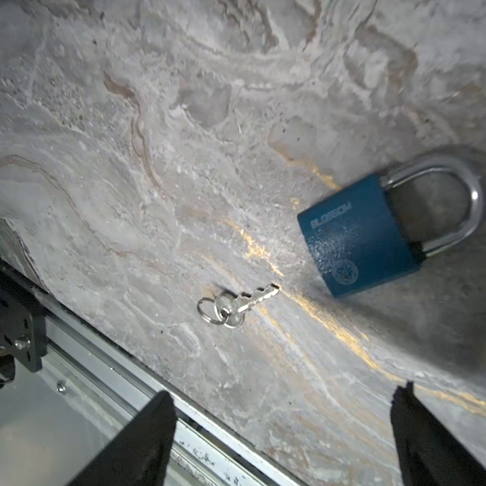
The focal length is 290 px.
(1) From the camera's spot, on which side of the blue padlock seen at (367, 234) should I tell someone to look for the ringed key seen at (238, 300), right or left?
Solution: left
(2) If a text caption were centered exactly between the ringed key seen at (238, 300) and the blue padlock seen at (367, 234), on which side of the caption would the blue padlock seen at (367, 234) be: left or right?
Solution: right
